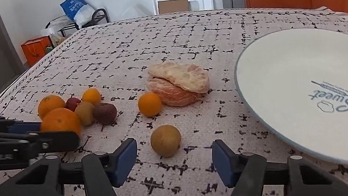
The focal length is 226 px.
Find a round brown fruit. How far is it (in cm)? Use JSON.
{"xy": [166, 141], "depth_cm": 18.0}
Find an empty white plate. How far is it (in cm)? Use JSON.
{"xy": [287, 86], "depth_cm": 21.7}
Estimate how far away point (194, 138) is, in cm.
19.7
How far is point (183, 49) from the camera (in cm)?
33.5
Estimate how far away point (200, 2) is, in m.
1.601
